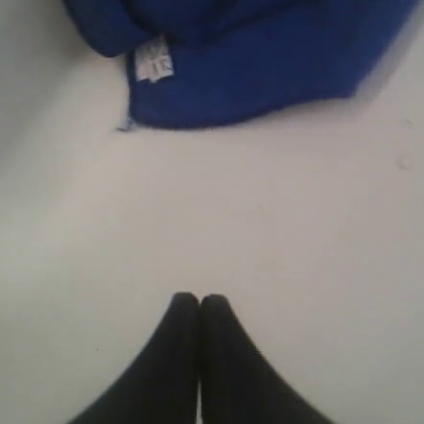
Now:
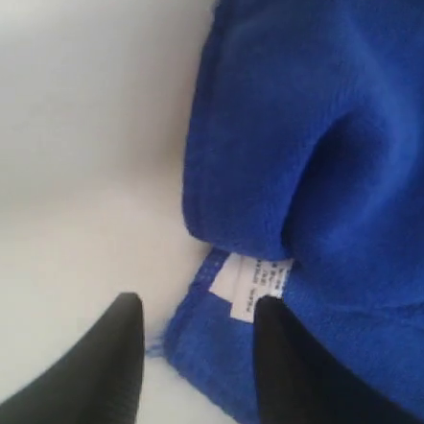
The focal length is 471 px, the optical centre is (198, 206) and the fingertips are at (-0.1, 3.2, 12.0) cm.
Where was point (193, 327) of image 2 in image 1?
[140, 102]
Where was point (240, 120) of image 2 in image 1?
out of view
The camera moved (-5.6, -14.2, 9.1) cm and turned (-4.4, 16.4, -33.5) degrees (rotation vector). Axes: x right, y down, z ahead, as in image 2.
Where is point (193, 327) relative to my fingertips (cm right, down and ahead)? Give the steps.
Same point in image 1: (140, 102)
Lens distortion: small
With the camera's turn undone = (140, 102) rotated by (4.4, -16.4, 33.5) degrees = (86, 1)
Parallax in y = 1 - 327 = -326 px
Pixels from centre = 1 - 206 = -205 px
Depth = (focal length * move down - pixels from centre * move ahead) / parallax = (471 * (-14.2) - (-205) * 9.1) / (-326) = (-6688.2 - (-1865.5)) / (-326) = -4822.7 / (-326) = 14.8 cm
Right of the camera = (x - centre x) * depth / focal length = (193 - 198) * 14.8 / 471 = -0.2 cm
Down from the camera = (y - centre y) * depth / focal length = (327 - 206) * 14.8 / 471 = 3.8 cm
Offset = (right, down, depth) - fingertips = (-0.2, 3.8, 14.8) - (-0.1, 3.2, 12.0) = (-0.1, 0.6, 2.8) cm
Would the fingertips close on that exact spot? no
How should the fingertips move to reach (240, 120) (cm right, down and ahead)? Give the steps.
Same point in image 1: out of view, so can't triangulate
Estimated depth: about 14.1 cm
Right of the camera = (x - centre x) * depth / focal length = (240 - 198) * 14.1 / 471 = 1.3 cm
Down from the camera = (y - centre y) * depth / focal length = (120 - 206) * 14.1 / 471 = -2.6 cm
Offset = (right, down, depth) - fingertips = (1.3, -2.6, 14.1) - (-0.1, 3.2, 12.0) = (1.4, -5.8, 2.1) cm
Would the fingertips close on that exact spot? no
